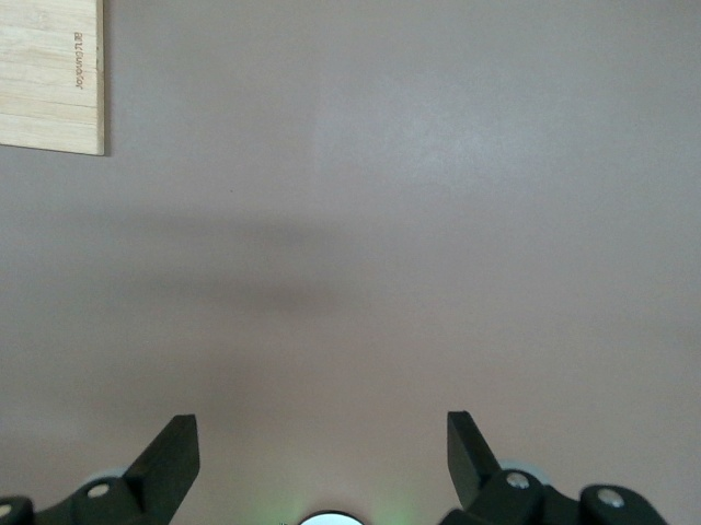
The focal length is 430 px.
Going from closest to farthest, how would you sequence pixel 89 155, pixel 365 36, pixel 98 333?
pixel 365 36
pixel 89 155
pixel 98 333

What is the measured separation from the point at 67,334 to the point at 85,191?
225 millimetres

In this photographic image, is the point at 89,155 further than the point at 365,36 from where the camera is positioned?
Yes

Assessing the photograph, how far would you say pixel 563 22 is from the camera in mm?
542

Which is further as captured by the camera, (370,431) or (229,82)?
(370,431)

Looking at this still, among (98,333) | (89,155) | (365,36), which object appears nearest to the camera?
(365,36)

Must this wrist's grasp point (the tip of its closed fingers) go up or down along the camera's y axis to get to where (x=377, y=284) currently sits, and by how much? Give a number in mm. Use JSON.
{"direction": "up", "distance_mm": 29}

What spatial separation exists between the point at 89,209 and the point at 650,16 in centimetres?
80.1

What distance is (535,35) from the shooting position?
0.547 m

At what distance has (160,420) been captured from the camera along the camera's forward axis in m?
0.675

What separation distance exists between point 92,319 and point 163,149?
28.6 centimetres

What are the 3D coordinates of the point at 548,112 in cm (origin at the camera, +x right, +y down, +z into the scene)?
(26.2, -20.5, 56.6)

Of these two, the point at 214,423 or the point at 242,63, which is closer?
the point at 242,63

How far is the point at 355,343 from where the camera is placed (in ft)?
2.100

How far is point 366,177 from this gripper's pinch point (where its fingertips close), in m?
0.465

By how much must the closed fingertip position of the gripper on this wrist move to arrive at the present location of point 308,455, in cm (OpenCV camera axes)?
(-6.2, 24.9, 51.7)

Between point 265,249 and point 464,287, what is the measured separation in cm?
29.5

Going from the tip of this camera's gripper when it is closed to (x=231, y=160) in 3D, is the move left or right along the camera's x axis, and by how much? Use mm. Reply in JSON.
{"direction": "left", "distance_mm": 159}

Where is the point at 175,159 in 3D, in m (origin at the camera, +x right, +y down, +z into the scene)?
(-0.250, -0.148, 0.594)

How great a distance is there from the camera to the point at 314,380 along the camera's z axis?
65.4cm

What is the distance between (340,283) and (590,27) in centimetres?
47.4

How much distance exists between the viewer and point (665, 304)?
0.614 metres

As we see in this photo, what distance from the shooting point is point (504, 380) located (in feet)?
2.117

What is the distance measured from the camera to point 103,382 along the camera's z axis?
665 millimetres

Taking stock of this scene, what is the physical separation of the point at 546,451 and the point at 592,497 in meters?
0.669

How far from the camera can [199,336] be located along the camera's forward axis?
64.5 centimetres

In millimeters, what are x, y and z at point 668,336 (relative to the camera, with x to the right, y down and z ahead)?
(469, 107, 623)
